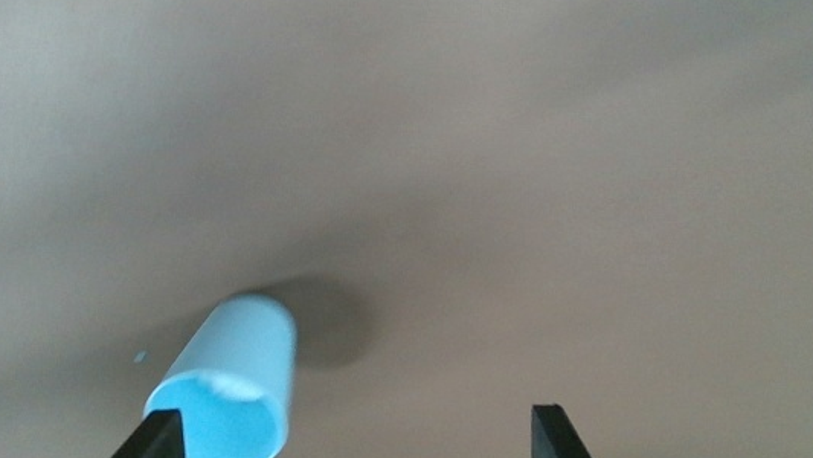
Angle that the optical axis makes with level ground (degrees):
61°
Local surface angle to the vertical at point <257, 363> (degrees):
14°
